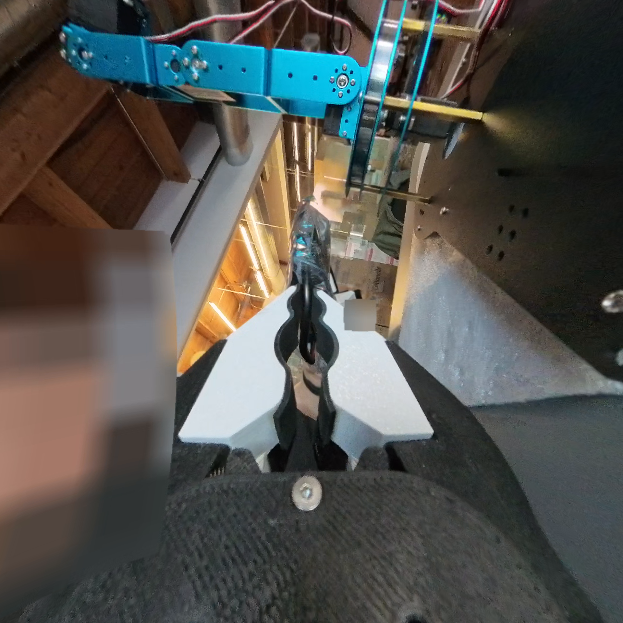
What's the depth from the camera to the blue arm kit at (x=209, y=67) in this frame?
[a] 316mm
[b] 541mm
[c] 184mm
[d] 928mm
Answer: c
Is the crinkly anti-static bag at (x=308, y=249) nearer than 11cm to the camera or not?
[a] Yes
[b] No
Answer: b
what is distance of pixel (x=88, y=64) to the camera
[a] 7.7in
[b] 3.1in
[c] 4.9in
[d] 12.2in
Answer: a
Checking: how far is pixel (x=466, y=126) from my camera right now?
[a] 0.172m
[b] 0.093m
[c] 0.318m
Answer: a
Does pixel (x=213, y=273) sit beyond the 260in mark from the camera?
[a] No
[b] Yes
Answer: a
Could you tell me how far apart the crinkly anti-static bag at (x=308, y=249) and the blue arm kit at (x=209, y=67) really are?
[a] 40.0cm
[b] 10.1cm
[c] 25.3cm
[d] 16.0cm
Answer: d
